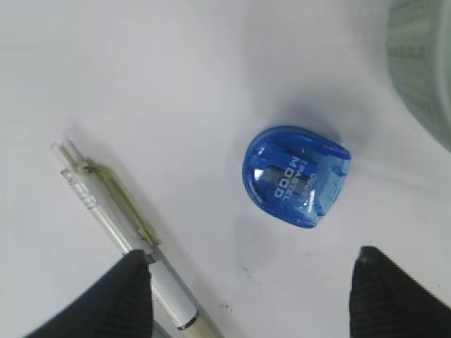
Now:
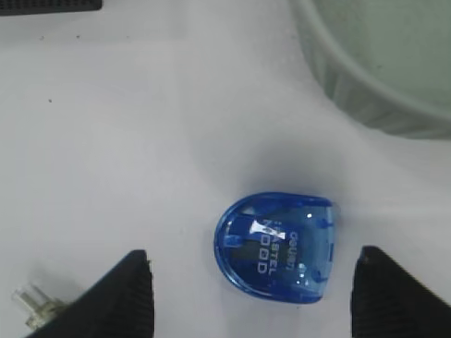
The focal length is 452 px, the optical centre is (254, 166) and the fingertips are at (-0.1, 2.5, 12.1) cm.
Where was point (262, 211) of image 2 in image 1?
[293, 146]
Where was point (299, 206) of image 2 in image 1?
[326, 153]
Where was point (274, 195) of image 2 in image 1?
[307, 137]
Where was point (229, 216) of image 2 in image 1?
[262, 141]
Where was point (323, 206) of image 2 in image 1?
[343, 158]
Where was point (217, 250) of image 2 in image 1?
[245, 167]
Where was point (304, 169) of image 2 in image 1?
[336, 117]
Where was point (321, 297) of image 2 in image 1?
[315, 226]
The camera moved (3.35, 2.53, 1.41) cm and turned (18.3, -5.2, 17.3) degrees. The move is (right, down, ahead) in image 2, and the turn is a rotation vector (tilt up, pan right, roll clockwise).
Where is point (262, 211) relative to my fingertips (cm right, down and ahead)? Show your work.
In image 1: (293, 146)
Lens distortion: small
Without the rotation = (293, 146) rotated by (-18.3, 5.2, -17.3) degrees = (351, 274)
Shift in x = 351 - 262 = 89 px
Pixels from centre = 351 - 254 = 97 px
Depth = (focal length × move right - pixels from centre × move ahead) / shift = (452 × 3.35 - 97 × 1.41) / 89 = (1514.2 - 136.77) / 89 = 1377.43 / 89 = 15.5 cm
Right of the camera = (x - centre x) × depth / focal length = (262 - 254) × 15.5 / 452 = 0.3 cm
Down from the camera = (y - centre y) × depth / focal length = (211 - 166) × 15.5 / 452 = 1.5 cm
Offset = (right, down, depth) - fingertips = (0.3, 1.5, 15.5) - (-0.1, 2.5, 12.1) = (0.4, -1.0, 3.4) cm
Between the fingers? no
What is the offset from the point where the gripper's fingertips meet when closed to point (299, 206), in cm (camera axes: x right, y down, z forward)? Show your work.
In image 1: (326, 153)
Lens distortion: small
Without the rotation = (326, 153) rotated by (-18.3, 5.2, -17.3) degrees = (387, 271)
Shift in x = 387 - 299 = 88 px
Pixels from centre = 387 - 254 = 133 px
Depth = (focal length × move right - pixels from centre × move ahead) / shift = (452 × 3.35 - 133 × 1.41) / 88 = (1514.2 - 187.53) / 88 = 1326.67 / 88 = 15.1 cm
Right of the camera = (x - centre x) × depth / focal length = (299 - 254) × 15.1 / 452 = 1.5 cm
Down from the camera = (y - centre y) × depth / focal length = (206 - 166) × 15.1 / 452 = 1.3 cm
Offset = (right, down, depth) - fingertips = (1.5, 1.3, 15.1) - (-0.1, 2.5, 12.1) = (1.6, -1.2, 3.0) cm
Between the fingers? no
